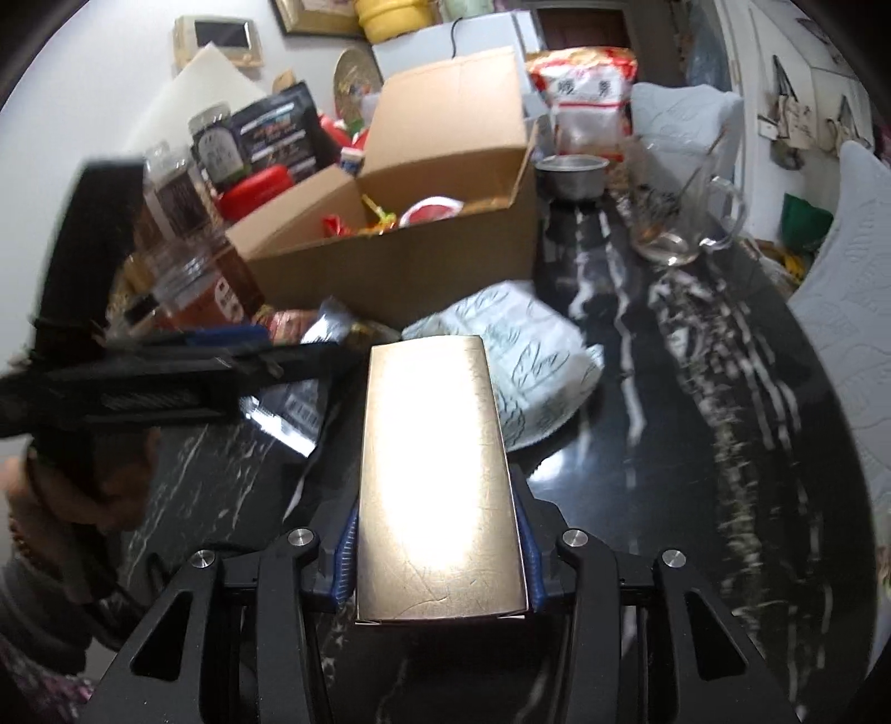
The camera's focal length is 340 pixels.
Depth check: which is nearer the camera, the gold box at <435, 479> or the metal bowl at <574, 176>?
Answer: gold box
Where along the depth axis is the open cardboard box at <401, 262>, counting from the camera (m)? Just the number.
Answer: 0.217
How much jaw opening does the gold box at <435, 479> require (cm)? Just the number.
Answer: 4.5
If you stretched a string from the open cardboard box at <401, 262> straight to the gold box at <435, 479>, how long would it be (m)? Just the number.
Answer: 0.162
